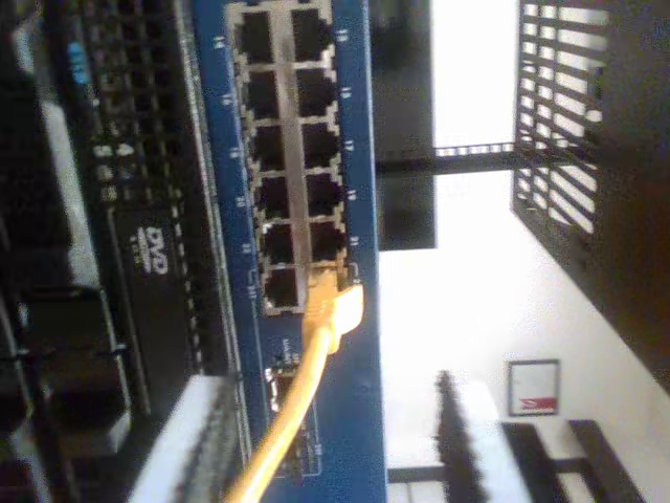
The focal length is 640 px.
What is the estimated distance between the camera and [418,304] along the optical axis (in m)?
3.90

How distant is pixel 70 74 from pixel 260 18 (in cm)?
4.7

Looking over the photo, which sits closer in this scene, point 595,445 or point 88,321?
point 88,321

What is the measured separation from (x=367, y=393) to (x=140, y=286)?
0.256ft

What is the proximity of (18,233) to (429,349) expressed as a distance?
3.96m

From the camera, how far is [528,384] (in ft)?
14.45

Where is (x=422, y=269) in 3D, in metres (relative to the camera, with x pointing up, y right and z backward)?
(-0.125, 0.482, -3.860)

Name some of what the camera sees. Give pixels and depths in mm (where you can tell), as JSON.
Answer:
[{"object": "cable", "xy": [313, 357]}, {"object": "black drive", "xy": [148, 282], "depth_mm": 174}, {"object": "blue switch", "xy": [351, 419], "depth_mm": 207}]

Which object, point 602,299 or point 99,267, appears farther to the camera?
point 602,299

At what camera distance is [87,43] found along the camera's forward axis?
149mm

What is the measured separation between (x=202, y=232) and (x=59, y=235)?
0.04 m

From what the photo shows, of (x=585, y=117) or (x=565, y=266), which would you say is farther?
(x=565, y=266)

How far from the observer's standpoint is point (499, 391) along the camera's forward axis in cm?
442.4

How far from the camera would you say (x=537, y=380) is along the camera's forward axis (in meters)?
4.39

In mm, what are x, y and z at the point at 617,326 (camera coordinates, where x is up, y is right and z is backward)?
(-47, 168, -394)

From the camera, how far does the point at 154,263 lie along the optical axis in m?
0.17

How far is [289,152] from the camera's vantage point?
0.17m

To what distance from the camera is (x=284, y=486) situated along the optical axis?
0.21 metres
